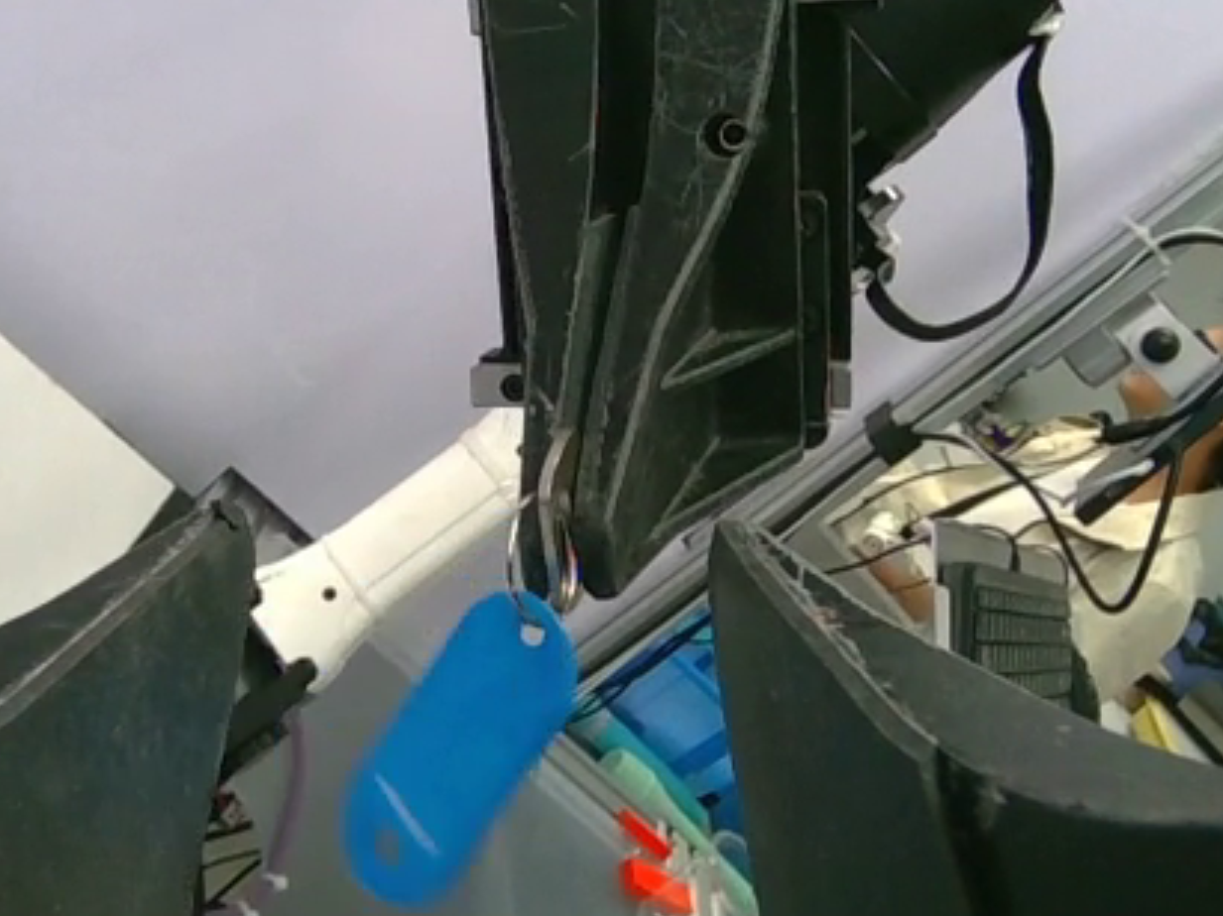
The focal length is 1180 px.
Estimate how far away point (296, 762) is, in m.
0.747
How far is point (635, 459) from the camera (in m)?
0.169
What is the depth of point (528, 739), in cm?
14.5
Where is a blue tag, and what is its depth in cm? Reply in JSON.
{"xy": [489, 709], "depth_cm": 14.6}
